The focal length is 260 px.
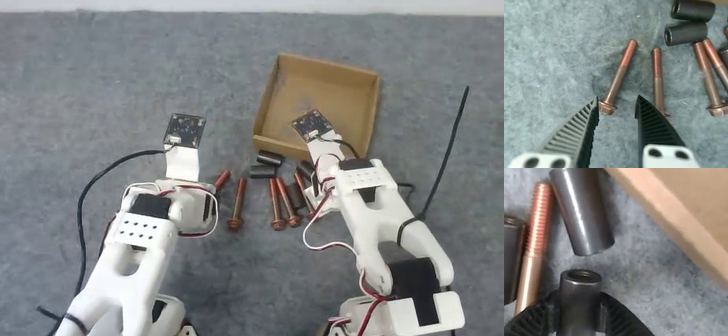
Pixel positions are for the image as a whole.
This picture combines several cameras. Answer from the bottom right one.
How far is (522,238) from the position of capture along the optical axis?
110mm

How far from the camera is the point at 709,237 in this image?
0.081 meters

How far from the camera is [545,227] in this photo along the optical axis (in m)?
0.115

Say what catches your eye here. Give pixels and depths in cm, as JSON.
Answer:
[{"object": "cardboard box", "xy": [682, 230], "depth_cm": 7.9}, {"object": "dark sleeve", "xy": [577, 318], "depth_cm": 11.1}]

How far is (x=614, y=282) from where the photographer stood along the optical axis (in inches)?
5.18

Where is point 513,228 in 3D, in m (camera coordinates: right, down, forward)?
(-0.042, -0.010, 0.104)

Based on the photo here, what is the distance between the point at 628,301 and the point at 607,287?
0.013 metres

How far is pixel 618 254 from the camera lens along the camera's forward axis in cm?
12.8

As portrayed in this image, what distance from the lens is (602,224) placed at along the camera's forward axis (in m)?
0.109

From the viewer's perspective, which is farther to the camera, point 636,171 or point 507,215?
point 507,215

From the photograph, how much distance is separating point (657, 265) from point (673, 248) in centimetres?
1.1

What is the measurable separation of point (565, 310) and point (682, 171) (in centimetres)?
8.2

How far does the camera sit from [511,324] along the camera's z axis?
3.84 inches

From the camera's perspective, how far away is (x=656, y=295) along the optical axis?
0.448 ft

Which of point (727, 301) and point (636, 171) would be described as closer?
point (636, 171)

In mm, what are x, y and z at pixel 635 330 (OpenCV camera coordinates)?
(8, 31, 103)

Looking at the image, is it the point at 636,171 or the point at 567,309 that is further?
the point at 567,309

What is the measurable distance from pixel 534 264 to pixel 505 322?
39 millimetres
